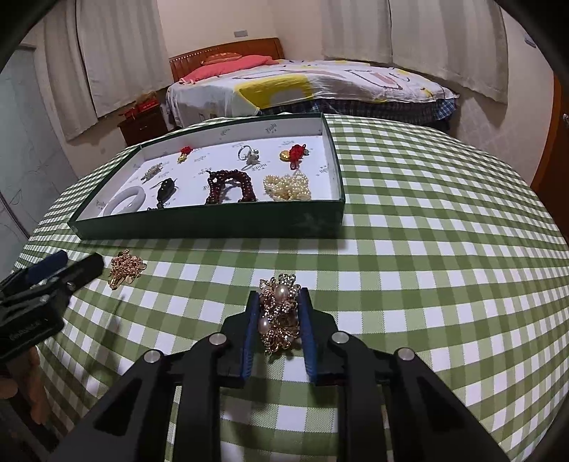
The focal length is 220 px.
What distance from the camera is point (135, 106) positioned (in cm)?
148.9

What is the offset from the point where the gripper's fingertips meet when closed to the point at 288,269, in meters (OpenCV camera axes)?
(0.007, -0.020, 0.017)

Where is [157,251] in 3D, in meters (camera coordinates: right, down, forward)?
(-0.107, 0.007, 0.174)

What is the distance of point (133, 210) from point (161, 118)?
81.66 inches

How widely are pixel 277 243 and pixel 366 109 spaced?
0.742 m

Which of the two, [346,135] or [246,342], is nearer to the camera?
[246,342]

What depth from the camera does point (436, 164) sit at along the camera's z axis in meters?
0.221

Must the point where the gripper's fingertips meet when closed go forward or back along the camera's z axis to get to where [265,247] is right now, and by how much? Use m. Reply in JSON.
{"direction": "forward", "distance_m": 0.032}

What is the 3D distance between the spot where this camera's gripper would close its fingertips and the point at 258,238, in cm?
5.9

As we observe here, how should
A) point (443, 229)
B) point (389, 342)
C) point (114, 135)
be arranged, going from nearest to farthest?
point (389, 342) < point (443, 229) < point (114, 135)

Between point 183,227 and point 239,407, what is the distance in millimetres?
139

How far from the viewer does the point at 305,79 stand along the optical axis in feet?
1.563

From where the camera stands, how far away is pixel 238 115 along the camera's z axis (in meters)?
0.480

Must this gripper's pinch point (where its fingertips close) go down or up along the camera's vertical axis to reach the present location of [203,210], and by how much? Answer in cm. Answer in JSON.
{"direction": "up", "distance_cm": 6.0}

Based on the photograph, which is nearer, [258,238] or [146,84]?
[258,238]

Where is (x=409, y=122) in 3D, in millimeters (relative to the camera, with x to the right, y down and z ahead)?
(635, -581, 782)

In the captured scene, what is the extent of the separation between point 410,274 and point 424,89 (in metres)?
1.208

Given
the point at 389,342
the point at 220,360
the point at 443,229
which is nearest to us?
the point at 220,360

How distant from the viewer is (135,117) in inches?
58.04

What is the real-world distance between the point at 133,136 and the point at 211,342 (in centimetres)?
230.1

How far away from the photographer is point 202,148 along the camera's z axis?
315 millimetres

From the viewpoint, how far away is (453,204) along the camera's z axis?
168mm

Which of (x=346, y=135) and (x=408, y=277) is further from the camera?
(x=346, y=135)

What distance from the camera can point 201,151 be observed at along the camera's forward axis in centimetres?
30.3

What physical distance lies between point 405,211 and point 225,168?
205mm

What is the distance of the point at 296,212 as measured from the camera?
0.142 metres

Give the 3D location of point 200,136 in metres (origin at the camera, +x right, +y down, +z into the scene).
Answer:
(-0.123, -0.173, 0.305)
